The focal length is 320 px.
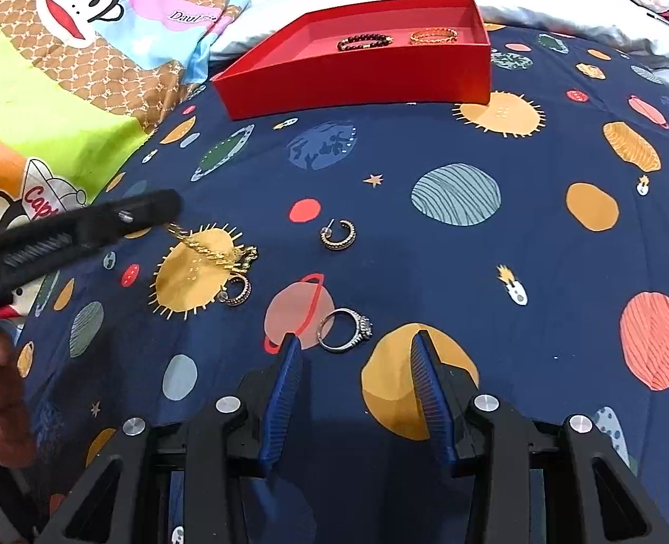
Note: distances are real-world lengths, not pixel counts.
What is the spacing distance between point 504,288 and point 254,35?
1.701 ft

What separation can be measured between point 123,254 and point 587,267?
307 mm

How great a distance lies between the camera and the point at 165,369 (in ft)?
0.505

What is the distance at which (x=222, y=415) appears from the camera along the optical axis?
7.4cm

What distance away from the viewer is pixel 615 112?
0.554ft

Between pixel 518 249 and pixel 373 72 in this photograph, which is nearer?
pixel 518 249

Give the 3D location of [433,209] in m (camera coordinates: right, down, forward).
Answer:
(0.052, -0.032, 0.163)

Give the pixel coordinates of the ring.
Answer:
(344, 324)

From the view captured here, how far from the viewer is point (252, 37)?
1.347 feet

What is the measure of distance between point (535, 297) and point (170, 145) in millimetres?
366

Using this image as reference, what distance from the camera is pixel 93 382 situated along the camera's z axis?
162 millimetres

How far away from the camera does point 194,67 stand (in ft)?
1.414

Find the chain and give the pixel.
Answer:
(212,253)

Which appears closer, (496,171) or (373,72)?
(496,171)

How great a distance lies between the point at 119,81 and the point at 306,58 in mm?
379

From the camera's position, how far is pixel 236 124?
0.937 ft

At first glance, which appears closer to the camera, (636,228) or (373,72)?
(636,228)

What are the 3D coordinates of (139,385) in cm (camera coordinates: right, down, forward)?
(-11.1, 6.4, 15.2)

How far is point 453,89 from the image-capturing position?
0.664 feet
